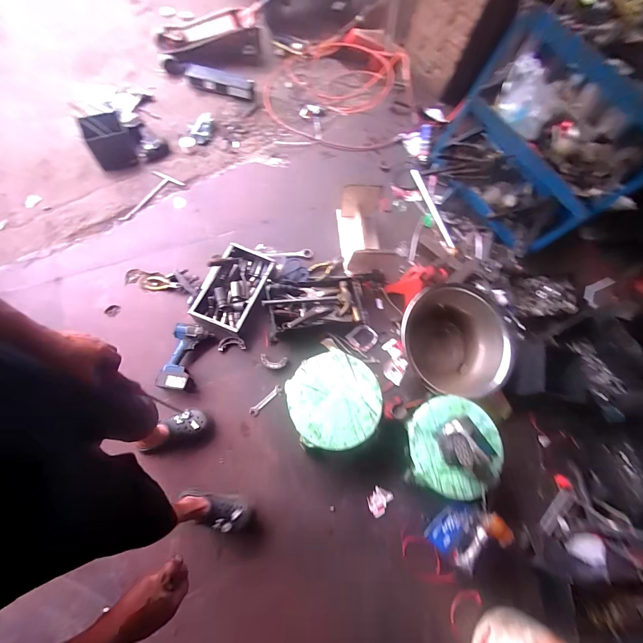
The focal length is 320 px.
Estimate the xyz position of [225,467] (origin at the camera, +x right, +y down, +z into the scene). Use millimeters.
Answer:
(-335, 506, 1114)

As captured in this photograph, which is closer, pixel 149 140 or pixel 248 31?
pixel 149 140

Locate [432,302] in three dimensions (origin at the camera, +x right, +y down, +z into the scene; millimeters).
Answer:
(450, -77, 1294)

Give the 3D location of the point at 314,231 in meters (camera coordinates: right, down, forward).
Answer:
(-0.033, -0.413, 1.466)

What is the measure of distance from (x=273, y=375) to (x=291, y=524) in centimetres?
51.2

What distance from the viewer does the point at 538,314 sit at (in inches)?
52.89

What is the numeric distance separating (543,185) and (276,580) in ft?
6.348

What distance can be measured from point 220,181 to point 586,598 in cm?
221.4

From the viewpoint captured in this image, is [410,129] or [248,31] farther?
[248,31]

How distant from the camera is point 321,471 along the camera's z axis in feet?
3.769

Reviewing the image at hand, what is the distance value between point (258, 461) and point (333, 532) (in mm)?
354

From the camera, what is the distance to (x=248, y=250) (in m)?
1.344

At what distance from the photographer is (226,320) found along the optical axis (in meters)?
1.267

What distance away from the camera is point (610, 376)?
1294 millimetres

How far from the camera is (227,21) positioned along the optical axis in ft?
6.687

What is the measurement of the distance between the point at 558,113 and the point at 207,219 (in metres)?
1.461

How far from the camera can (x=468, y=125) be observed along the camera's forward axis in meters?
1.522

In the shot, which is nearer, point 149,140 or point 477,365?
point 477,365

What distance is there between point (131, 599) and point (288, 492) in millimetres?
773

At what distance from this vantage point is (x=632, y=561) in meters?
1.123

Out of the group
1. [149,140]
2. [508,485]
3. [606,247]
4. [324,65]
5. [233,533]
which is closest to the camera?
[233,533]

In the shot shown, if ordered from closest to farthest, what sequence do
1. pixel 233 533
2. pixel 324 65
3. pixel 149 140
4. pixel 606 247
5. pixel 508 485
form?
pixel 233 533, pixel 508 485, pixel 606 247, pixel 149 140, pixel 324 65

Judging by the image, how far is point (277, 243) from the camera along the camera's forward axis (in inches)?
56.97
